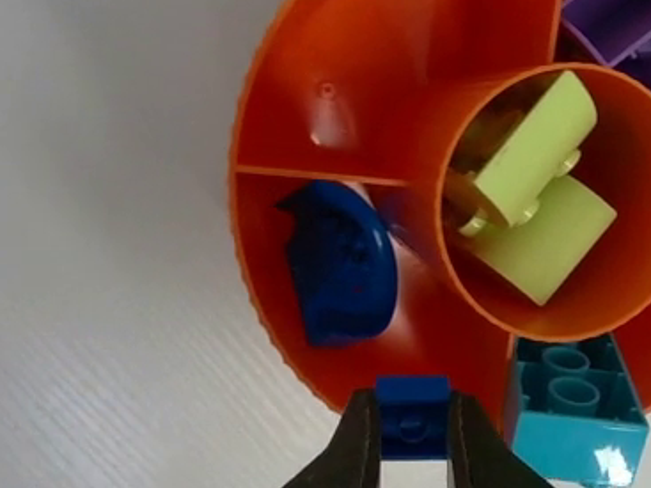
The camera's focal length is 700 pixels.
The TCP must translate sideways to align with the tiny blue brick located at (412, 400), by 0.1cm left.
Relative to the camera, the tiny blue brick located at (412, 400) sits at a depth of 14.0cm.
